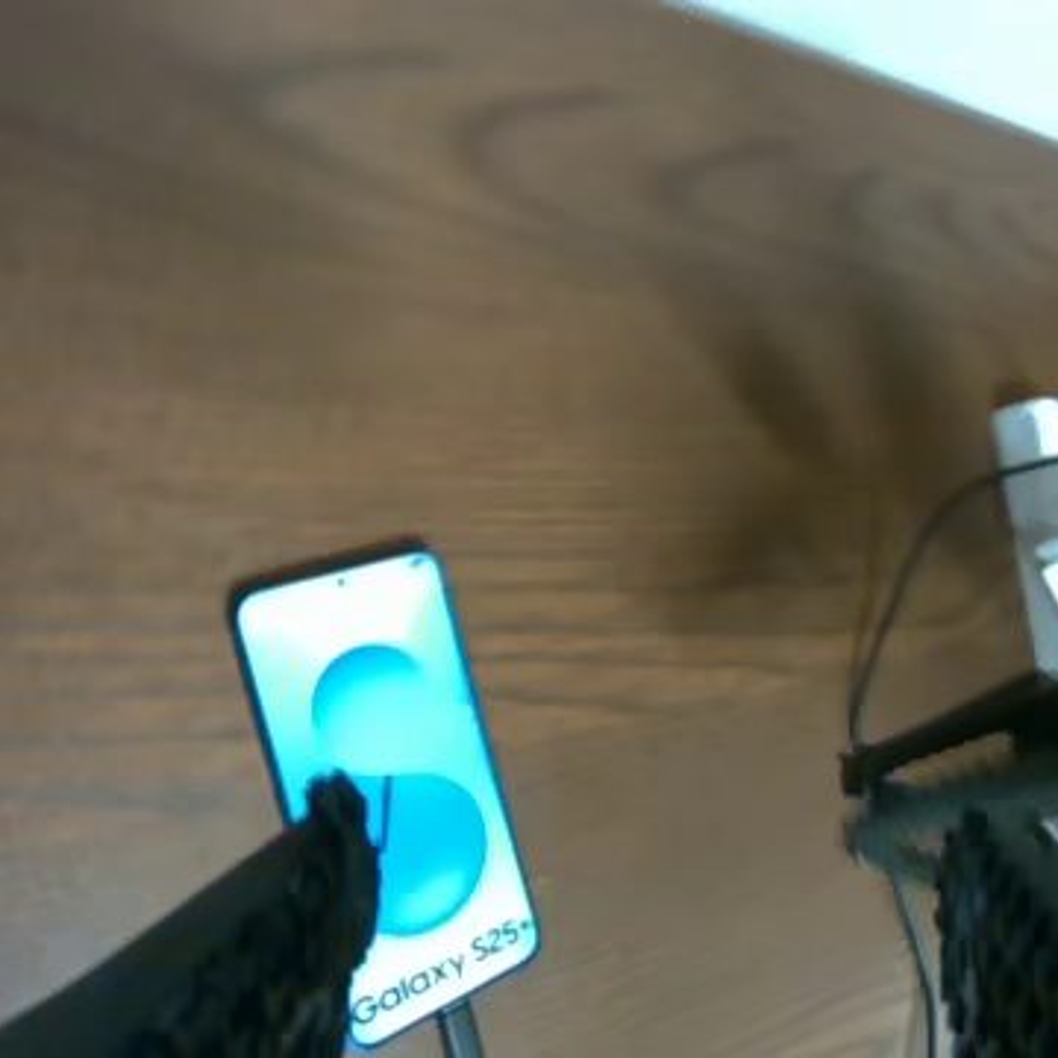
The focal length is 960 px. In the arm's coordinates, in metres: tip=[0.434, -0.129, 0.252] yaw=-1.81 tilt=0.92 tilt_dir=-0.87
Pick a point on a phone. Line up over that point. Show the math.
Phone: pixel (348, 642)
Where the gripper would land: (146, 794)
Gap right in the image ≈ 0.055 m
Gap up in the image ≈ 0.050 m
Image right, in the arm's axes = (cos(yaw), sin(yaw)) = (cos(-1.81), sin(-1.81)) = (-0.237, -0.972)
Image up, in the arm's axes = (-sin(yaw), cos(yaw)) = (0.972, -0.237)
Move = gap right * image right + gap up * image up = 0.055 * (-0.237, -0.972) + 0.050 * (0.972, -0.237) = (0.036, -0.065) m
Target = tip + move = (0.434, -0.129) + (0.036, -0.065) = (0.470, -0.194) m
Length of the move = sqrt(0.036^2 + (-0.065)^2) = 0.074 m
Lined up to begin with (within 0.02 m)? 0.074 >= 0.02, so no
